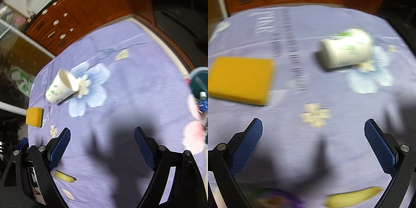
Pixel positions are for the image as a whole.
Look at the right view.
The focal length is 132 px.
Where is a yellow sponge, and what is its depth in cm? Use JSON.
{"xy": [239, 80], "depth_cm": 17.5}
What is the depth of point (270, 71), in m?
0.193
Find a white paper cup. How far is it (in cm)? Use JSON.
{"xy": [346, 51], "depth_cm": 20.7}
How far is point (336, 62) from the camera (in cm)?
21.3
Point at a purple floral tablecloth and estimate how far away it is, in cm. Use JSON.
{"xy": [337, 95], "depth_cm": 21.9}
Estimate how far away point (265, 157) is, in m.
0.154
